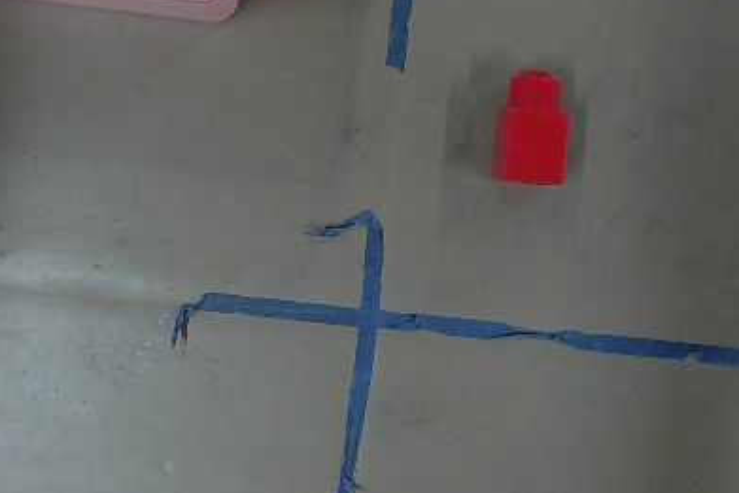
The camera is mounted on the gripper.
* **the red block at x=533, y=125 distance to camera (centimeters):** 44.0
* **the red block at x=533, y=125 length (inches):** 2.3
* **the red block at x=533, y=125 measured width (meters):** 0.034
